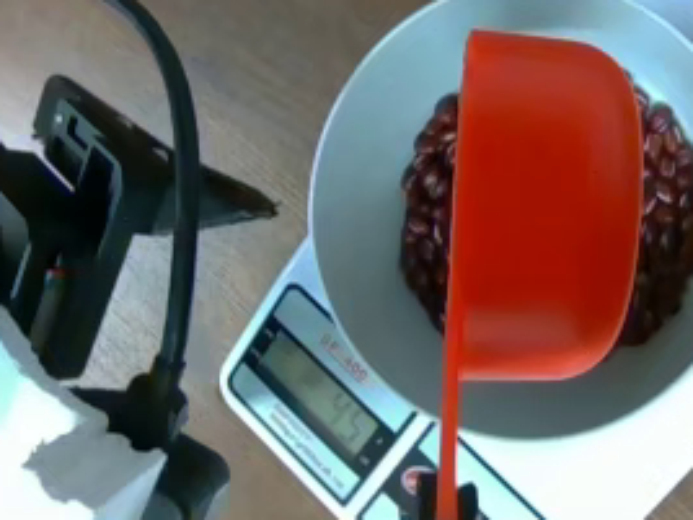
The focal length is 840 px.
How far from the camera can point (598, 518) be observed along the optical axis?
0.876 feet

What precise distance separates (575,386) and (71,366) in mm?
144

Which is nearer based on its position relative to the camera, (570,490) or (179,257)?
(179,257)

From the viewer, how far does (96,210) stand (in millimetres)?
246

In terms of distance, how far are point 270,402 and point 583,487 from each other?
12.4 cm

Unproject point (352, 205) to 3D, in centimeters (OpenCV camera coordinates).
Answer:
(0.3, -1.6, 25.2)

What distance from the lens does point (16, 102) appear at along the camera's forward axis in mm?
410

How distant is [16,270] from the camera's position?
233 mm

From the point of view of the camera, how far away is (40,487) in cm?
21.4

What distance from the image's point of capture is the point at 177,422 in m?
0.223

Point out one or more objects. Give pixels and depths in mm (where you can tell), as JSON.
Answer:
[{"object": "bowl", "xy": [378, 153], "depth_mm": 256}, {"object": "red scoop", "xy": [544, 205]}]

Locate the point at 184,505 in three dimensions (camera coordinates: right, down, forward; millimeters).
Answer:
(-39, 61, 217)

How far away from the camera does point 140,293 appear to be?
14.96 inches

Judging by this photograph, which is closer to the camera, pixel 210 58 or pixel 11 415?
pixel 11 415

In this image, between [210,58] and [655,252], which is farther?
[210,58]

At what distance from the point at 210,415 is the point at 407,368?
0.486 feet

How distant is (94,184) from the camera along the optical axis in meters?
0.246

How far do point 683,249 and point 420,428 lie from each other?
12.0cm
